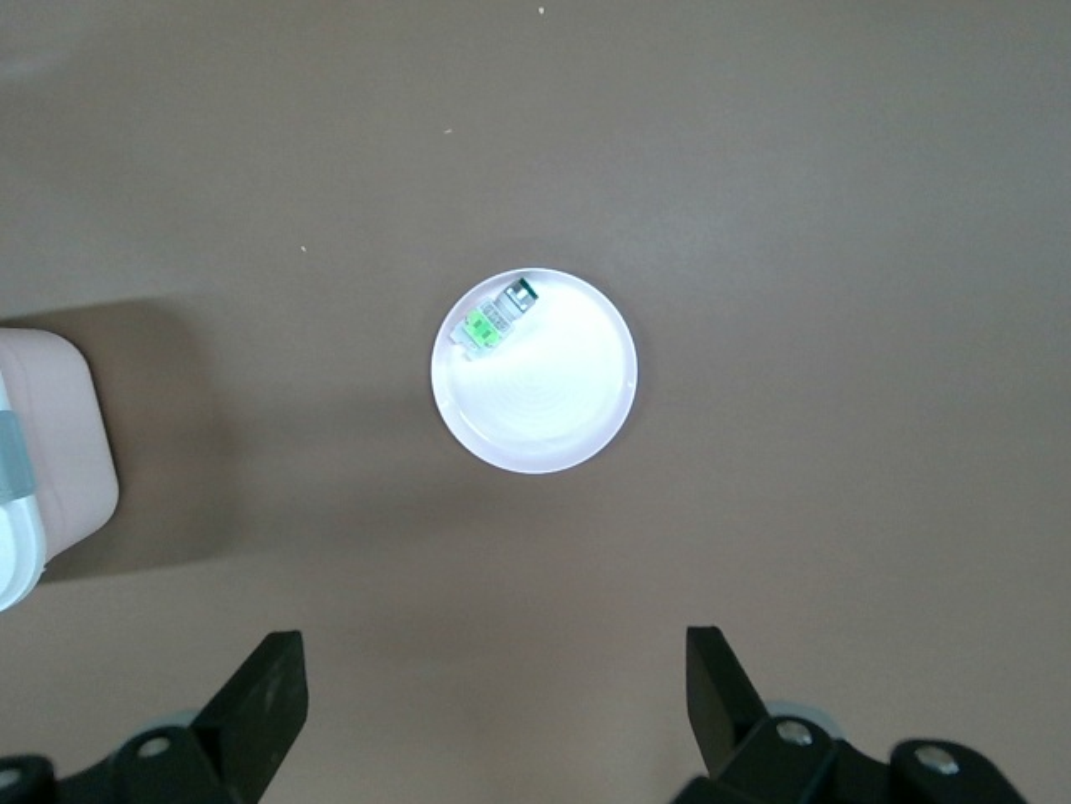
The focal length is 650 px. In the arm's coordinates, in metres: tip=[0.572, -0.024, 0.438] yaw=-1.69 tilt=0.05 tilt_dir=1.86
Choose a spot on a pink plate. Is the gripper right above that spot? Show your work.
Pink plate: pixel (554, 412)
Going straight down, the gripper lands at: (545, 404)
Offset right in the image ≈ 0.009 m
Offset up in the image ≈ -0.008 m
Image right, in the arm's axes = (cos(yaw), sin(yaw)) = (cos(-1.69), sin(-1.69)) = (-0.119, -0.993)
Image up, in the arm's axes = (-sin(yaw), cos(yaw)) = (0.993, -0.119)
Move = offset right × image right + offset up × image up = 0.009 × (-0.119, -0.993) + (-0.008) × (0.993, -0.119) = (-0.009, -0.008) m
New position = tip + move = (0.572, -0.024) + (-0.009, -0.008) = (0.563, -0.032) m
Length of the move = √((-0.009)² + (-0.008)²) = 0.012 m
Lined up (within 0.02 m)? 0.012 < 0.02, so yes
